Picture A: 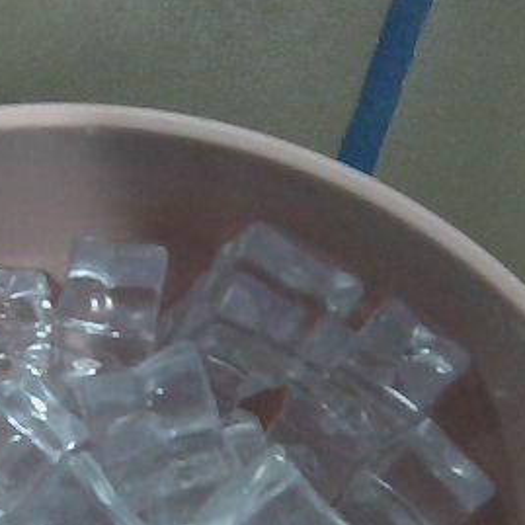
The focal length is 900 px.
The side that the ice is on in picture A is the left.
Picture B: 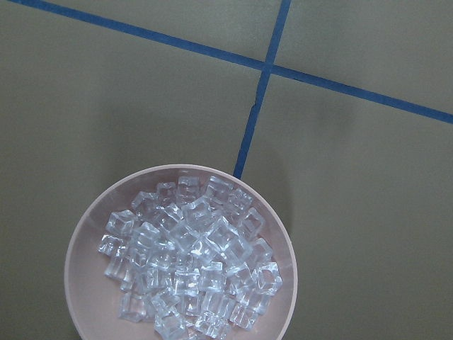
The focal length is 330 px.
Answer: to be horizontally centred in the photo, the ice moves right.
